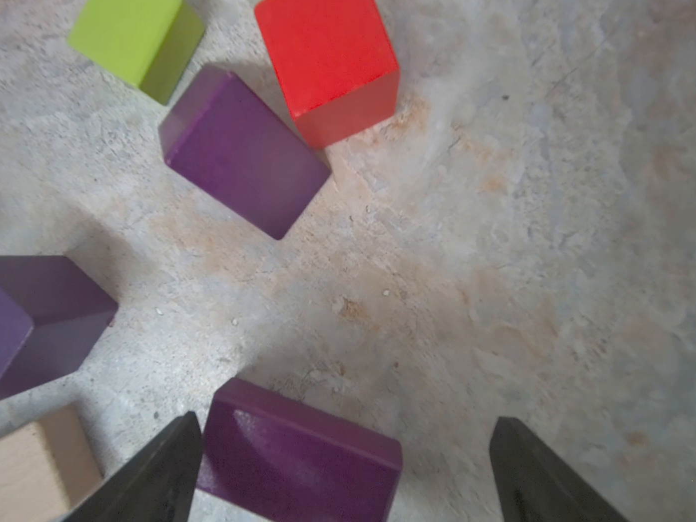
[request] i need the depth for the flat purple brick seen at (x=295, y=452)
Use centimeters.
[reply] 9.2 cm.
[request] Move the jaws to point at the peaked purple brick seen at (x=243, y=151): how far each way, in centimeters?
[reply] 3.0 cm to the left and 6.5 cm up.
[request] What lateral offset do the fingertips have to make up to be aligned with the flat purple brick seen at (x=295, y=452), in centimeters?
[reply] 1.5 cm to the left.
[request] Say whether the arm needs to shift left or right to align with the purple cube seen at (x=10, y=327).
[reply] Left.
[request] In this wrist-cam shot, should you move up or down to point straight at the purple cube seen at (x=10, y=327)?
[reply] Up.
